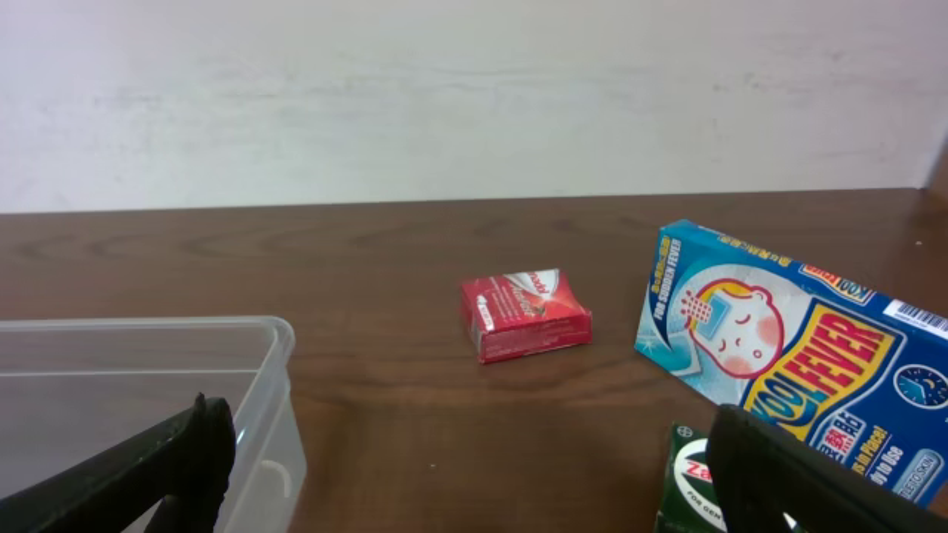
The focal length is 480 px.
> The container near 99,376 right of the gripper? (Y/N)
N
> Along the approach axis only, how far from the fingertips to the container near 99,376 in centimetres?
14.6
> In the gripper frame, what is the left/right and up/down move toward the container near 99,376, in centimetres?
left 21.1 and down 9.9
